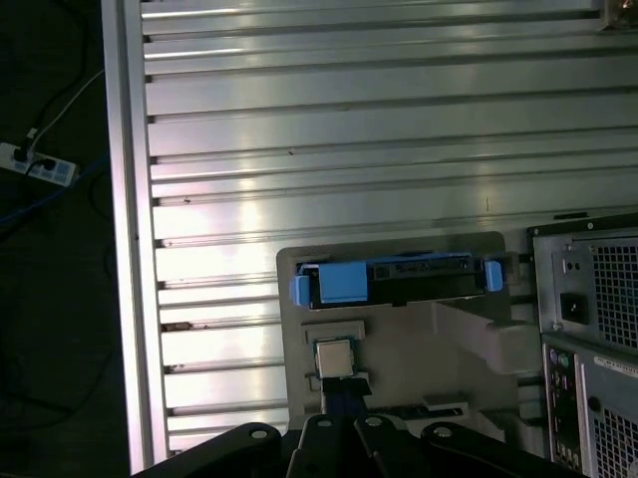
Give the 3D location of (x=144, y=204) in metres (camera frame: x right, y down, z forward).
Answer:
(-0.164, -0.038, 0.373)

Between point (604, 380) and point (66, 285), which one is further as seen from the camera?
point (66, 285)

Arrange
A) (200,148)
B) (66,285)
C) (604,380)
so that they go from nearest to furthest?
(604,380)
(200,148)
(66,285)

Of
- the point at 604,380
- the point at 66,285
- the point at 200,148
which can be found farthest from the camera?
the point at 66,285

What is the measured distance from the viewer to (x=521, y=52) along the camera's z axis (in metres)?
0.39

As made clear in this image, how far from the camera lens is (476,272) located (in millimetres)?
223

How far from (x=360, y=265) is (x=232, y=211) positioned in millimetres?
195

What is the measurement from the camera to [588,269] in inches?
12.72

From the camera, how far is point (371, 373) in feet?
1.20

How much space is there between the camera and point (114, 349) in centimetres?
117.2

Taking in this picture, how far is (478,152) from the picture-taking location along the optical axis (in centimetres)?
38.3

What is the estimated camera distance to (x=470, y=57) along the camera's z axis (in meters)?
0.39

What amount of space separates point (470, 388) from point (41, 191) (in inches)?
51.12

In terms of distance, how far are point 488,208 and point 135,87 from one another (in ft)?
1.18

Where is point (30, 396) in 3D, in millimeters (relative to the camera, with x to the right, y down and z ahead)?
(-855, 453, 1162)

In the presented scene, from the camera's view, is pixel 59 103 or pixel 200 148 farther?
pixel 59 103

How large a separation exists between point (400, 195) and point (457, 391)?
19.3cm

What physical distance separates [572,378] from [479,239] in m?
0.14

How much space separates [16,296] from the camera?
116.6cm

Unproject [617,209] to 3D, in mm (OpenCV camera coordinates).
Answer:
(295, -35, 384)

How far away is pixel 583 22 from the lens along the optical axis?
38.9cm

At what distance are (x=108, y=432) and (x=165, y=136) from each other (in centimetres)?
114.3
